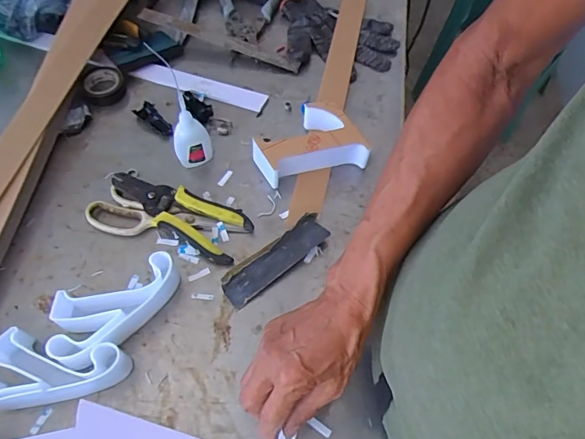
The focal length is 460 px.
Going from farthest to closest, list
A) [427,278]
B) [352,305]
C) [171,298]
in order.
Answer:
[171,298] → [352,305] → [427,278]

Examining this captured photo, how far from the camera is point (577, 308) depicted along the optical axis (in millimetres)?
223

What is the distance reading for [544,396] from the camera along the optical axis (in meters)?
0.22

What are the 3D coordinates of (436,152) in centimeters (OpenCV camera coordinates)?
(11.8, -5.5, 37.8)

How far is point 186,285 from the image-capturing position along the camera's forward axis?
50.7 cm

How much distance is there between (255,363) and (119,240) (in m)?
0.24

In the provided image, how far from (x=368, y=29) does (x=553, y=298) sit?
1.961ft

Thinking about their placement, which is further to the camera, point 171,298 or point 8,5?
point 8,5

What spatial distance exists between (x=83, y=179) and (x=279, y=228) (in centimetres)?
25.4

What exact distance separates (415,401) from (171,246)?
0.33 metres

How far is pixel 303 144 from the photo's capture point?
553 mm

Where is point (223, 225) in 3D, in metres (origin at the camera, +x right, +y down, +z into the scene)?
(-0.081, 0.007, 0.538)

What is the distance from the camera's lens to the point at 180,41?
0.70 metres

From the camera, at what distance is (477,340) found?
0.26 metres

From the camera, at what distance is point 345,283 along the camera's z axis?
0.40 metres

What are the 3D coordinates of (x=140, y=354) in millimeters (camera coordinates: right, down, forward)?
(-154, 137, 467)

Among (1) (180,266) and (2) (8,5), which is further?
(2) (8,5)

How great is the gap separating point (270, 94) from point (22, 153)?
326mm

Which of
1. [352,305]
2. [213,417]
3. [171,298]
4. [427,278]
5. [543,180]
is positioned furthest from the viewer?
[171,298]

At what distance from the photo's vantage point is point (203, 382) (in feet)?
1.49

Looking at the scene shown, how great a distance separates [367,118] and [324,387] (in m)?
0.39

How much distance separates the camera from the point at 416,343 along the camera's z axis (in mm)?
298

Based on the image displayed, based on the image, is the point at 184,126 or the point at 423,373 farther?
the point at 184,126
